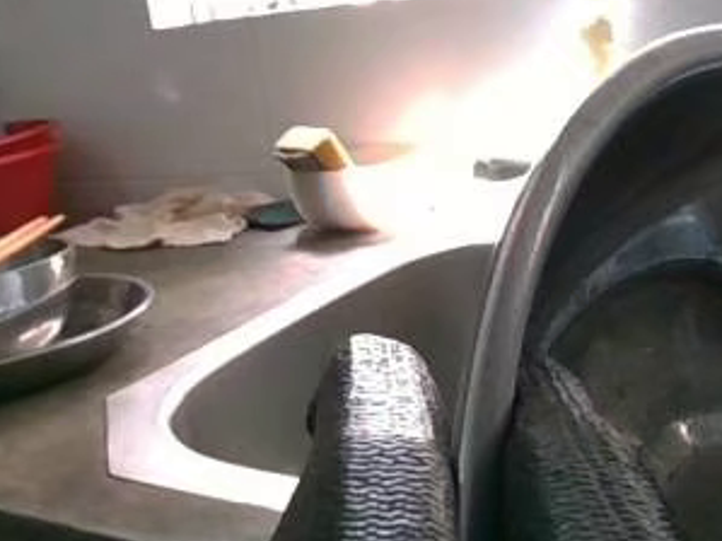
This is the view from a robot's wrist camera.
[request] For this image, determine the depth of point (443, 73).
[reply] about 848 mm
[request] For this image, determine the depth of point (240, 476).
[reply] about 385 mm
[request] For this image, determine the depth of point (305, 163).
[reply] about 789 mm
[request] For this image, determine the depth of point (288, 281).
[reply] about 682 mm
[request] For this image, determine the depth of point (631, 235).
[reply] about 149 mm
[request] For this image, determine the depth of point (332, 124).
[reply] about 918 mm
